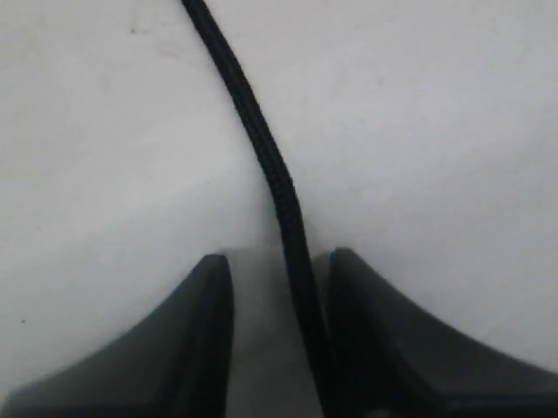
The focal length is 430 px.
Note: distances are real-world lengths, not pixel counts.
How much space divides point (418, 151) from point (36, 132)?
11.5cm

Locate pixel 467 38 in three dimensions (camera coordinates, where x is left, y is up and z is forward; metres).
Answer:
(-0.057, 0.045, 0.130)

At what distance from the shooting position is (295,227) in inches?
4.72

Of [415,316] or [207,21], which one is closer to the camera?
[415,316]

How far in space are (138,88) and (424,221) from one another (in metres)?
0.094

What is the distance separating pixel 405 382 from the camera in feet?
0.200

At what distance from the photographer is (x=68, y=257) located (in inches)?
4.93

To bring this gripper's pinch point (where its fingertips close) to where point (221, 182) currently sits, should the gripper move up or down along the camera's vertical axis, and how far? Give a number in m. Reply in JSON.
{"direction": "up", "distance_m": 0.034}

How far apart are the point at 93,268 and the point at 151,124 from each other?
0.045 meters

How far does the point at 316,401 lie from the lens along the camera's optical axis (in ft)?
0.382

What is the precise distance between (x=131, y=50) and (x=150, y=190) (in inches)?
1.80

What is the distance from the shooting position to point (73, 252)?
12.5 centimetres

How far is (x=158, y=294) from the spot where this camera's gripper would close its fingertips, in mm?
36

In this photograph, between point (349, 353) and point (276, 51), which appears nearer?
point (349, 353)

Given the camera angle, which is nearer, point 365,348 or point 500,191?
point 365,348

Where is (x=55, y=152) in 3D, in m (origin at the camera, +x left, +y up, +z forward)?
(0.067, 0.011, 0.131)

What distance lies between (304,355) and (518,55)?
0.107 meters

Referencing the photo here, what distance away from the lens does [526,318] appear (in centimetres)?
11.5

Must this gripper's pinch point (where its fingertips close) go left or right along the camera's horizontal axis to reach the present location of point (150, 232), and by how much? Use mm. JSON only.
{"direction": "left", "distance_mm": 39}

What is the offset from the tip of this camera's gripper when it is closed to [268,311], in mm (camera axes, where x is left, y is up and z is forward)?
(4, -2, 1)

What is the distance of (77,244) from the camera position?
0.126 metres

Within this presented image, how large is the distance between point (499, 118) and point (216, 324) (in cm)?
9.7

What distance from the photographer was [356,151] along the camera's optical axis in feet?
0.414

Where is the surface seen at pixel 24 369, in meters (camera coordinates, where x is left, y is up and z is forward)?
(0.070, -0.050, 0.120)

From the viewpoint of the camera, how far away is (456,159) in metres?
0.124
